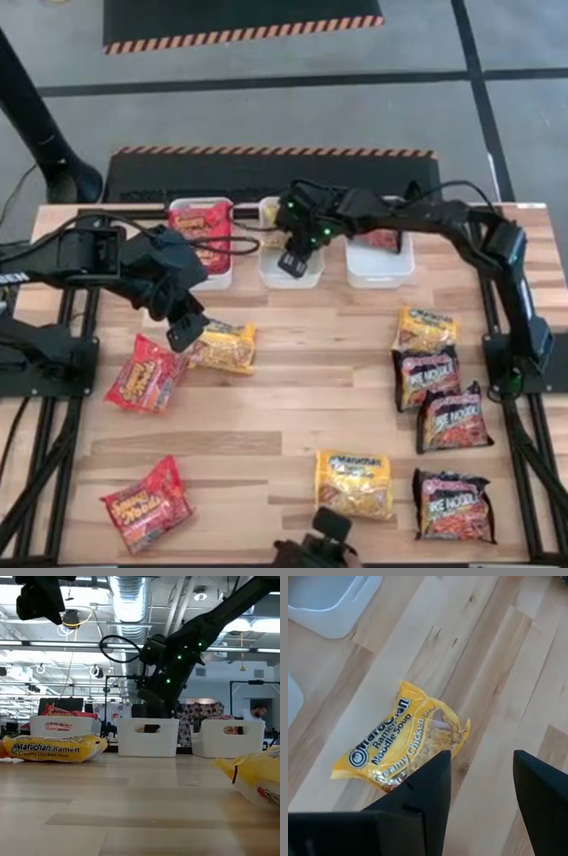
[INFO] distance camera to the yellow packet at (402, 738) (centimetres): 29.3
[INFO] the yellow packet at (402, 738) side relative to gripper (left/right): left
